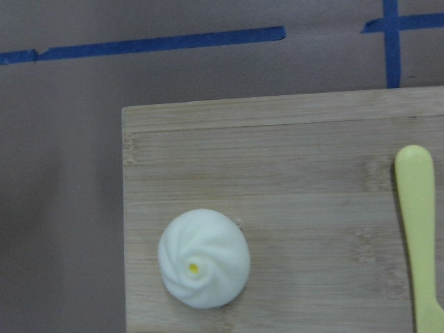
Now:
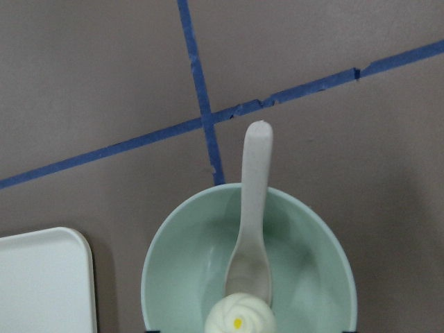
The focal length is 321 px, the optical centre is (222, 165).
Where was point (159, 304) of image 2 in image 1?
out of view
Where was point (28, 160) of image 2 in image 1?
out of view
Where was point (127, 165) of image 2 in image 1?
out of view
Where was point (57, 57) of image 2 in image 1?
out of view
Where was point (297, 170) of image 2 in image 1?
out of view
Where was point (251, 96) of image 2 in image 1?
out of view
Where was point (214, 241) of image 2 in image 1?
out of view
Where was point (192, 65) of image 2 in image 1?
out of view
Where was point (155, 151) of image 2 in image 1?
out of view
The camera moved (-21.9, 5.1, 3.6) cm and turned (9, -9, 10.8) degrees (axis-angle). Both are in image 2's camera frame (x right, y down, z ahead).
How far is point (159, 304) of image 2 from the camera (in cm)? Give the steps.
Same point in image 1: out of view, so can't triangulate
Depth by eye ≈ 21.9 cm
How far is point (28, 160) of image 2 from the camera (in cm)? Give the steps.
Same point in image 1: out of view, so can't triangulate
Depth by eye ≈ 33.6 cm
